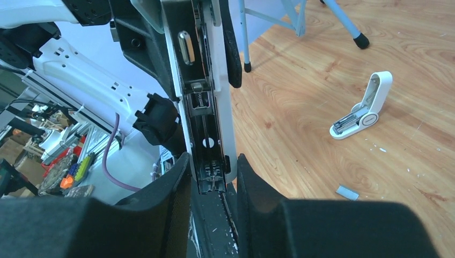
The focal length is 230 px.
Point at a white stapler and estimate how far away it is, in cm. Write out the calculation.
Pixel: (362, 117)
Endpoints: (342, 139), (391, 75)
Apparent span = sqrt((391 - 342)^2 + (139 - 75)^2) = 81 px
True span ≈ 10.5 cm
Depth = focal length * true span / apparent span = 230 * 10.5 / 81 = 29.8 cm
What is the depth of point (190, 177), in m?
0.106
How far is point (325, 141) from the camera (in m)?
0.359
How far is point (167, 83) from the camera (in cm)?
11.7
